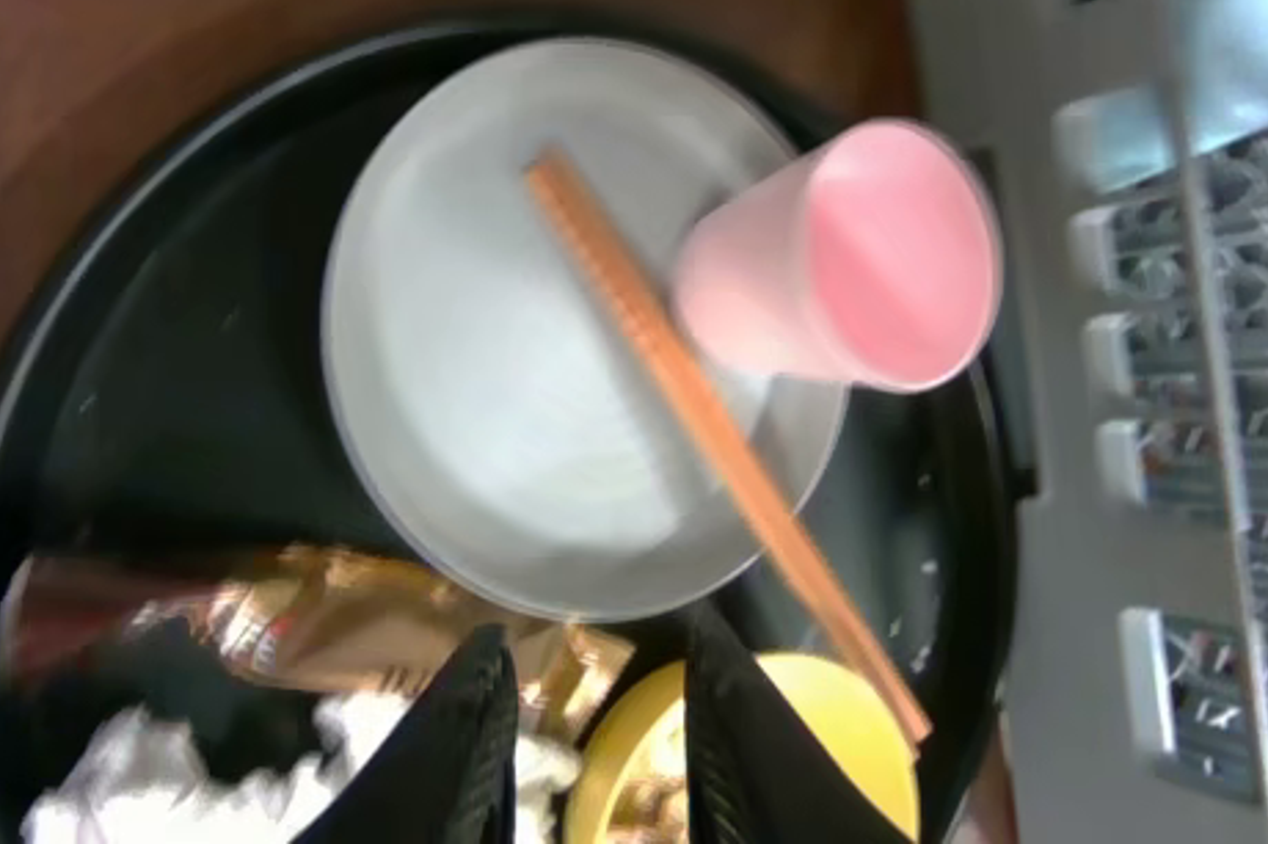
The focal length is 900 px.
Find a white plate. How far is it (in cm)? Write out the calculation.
Pixel: (536, 475)
Edges: (522, 607), (578, 39)
Size in pixels = √((578 − 522)² + (607 − 39)²) = 571 px
Physical size ≈ 18.2 cm
Depth = focal length × physical size / size in pixels = 900 × 18.2 / 571 = 28.7 cm
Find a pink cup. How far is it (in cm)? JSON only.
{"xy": [811, 315], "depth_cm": 24.2}
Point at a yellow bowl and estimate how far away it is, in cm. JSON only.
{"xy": [831, 693], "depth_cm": 29.4}
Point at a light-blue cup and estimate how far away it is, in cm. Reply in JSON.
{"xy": [1252, 59], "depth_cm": 31.1}
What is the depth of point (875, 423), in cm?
36.1
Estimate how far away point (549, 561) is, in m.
0.291
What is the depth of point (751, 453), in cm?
30.4
